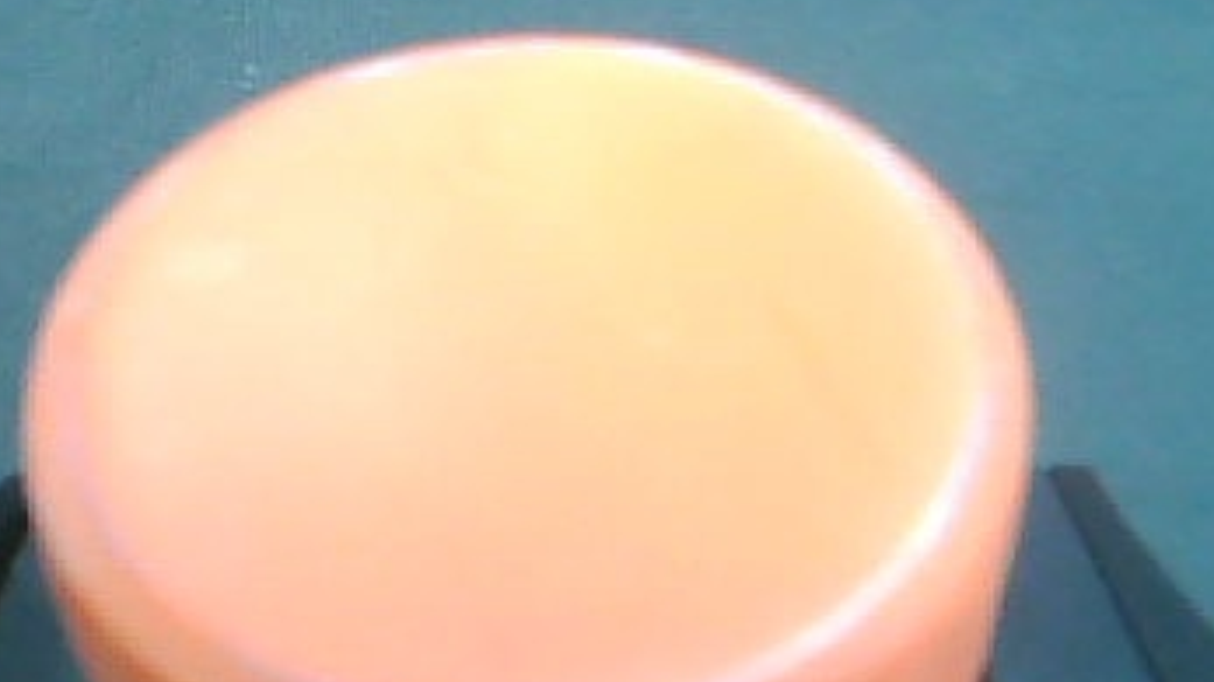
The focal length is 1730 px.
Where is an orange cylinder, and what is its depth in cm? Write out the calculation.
Location: (526, 421)
Edge pixels: (36, 522), (1016, 522)
Size in the image = 1016 − 36 = 980 px
Real size ≈ 4.5 cm
Distance = focal length × real size ÷ size in the image = 1730 × 4.5 ÷ 980 = 7.9 cm
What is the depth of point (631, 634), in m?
0.073
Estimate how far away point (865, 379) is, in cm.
8.4
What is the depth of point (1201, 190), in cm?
46.5
